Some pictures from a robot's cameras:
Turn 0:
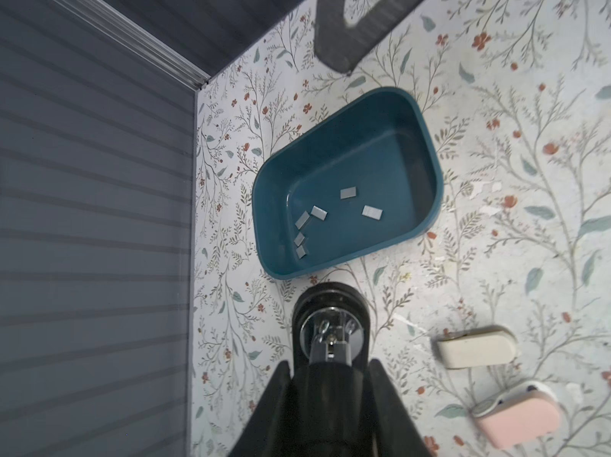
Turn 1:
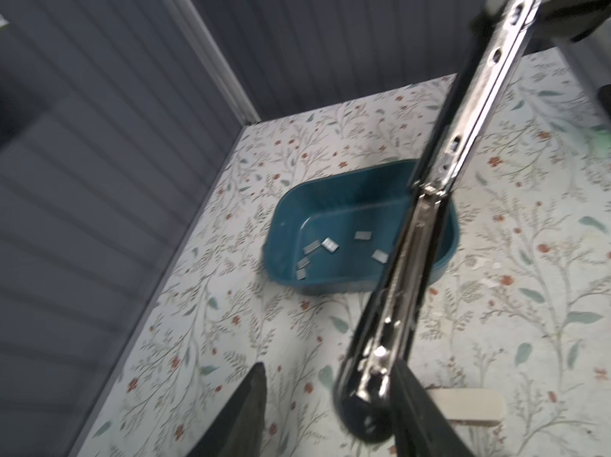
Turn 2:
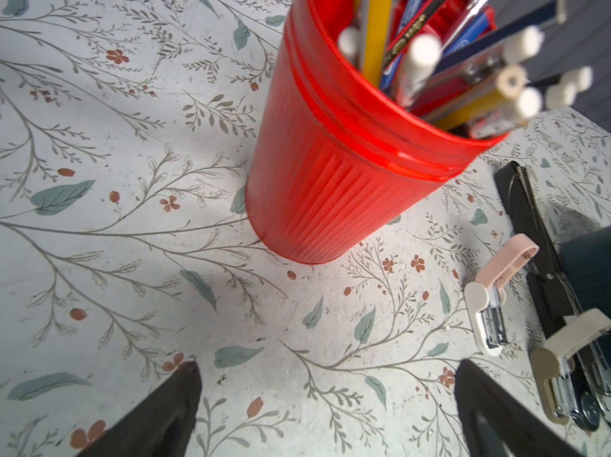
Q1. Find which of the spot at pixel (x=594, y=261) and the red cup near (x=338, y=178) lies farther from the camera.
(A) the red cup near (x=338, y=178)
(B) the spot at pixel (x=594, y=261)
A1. B

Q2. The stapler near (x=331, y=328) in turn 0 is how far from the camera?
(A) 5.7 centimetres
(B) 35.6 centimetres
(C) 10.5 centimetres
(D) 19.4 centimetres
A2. C

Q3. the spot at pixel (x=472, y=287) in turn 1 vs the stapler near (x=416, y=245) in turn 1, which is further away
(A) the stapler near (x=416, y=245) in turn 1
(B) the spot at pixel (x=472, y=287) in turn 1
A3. B

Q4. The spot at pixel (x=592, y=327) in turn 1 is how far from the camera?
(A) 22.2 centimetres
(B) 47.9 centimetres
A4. A

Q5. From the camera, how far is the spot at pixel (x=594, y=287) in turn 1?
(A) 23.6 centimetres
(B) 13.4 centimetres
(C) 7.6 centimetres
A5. A

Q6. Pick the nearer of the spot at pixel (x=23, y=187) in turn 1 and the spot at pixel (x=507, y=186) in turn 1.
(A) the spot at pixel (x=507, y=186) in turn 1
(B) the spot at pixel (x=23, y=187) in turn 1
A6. A

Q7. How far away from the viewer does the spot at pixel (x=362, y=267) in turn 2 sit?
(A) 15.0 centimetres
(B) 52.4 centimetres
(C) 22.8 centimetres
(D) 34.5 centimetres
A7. C

